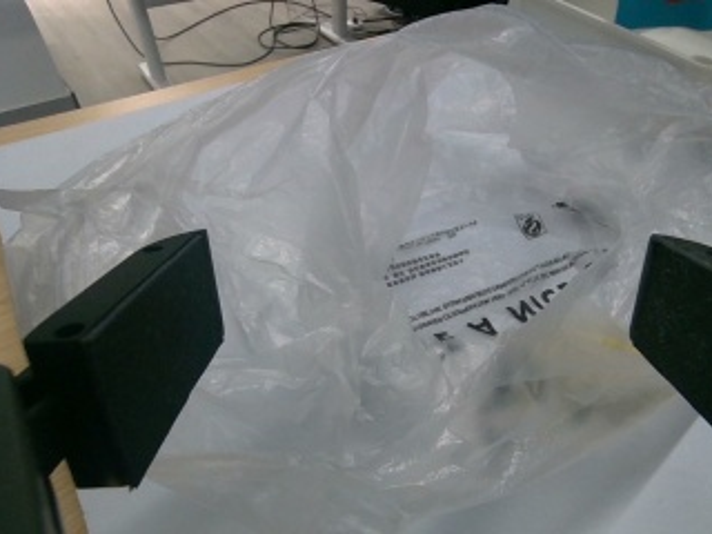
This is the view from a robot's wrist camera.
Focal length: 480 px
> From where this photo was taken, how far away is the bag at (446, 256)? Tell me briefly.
In this image, the depth of the bag at (446, 256) is roughly 29.5 cm.
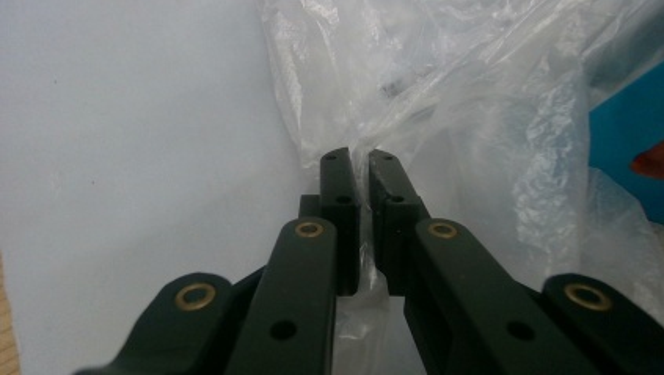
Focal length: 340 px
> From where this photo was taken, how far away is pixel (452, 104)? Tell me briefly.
In this image, the depth of pixel (452, 104) is roughly 12.7 cm.
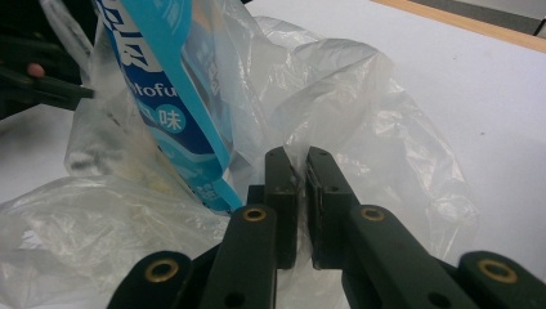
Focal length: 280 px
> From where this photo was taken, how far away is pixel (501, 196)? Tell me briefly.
In this image, the depth of pixel (501, 196) is roughly 18.8 cm.
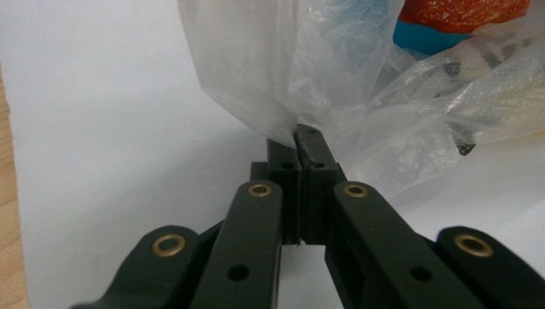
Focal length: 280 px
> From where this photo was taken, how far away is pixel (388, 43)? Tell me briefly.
In this image, the depth of pixel (388, 43) is roughly 13.6 cm.
